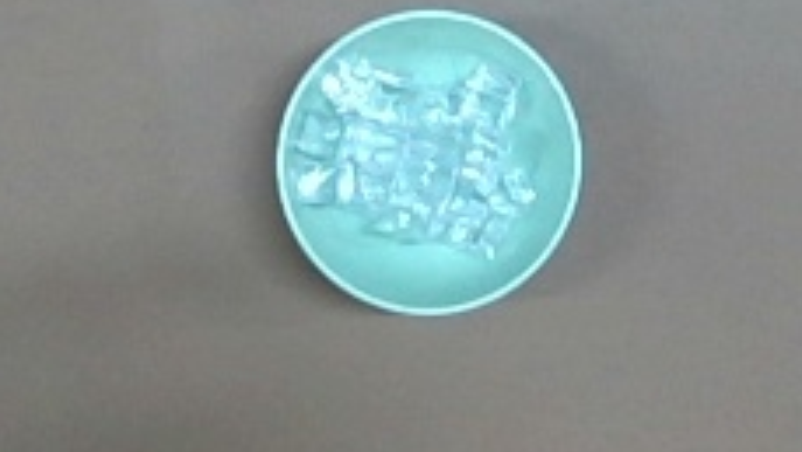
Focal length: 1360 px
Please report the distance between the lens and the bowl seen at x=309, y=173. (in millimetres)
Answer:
Somewhere near 623 mm.
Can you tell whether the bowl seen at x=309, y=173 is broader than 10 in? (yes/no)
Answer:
no
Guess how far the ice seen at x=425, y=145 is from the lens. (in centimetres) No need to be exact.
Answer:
Approximately 63 cm.
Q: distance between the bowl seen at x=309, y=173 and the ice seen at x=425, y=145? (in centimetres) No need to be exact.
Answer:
approx 6 cm
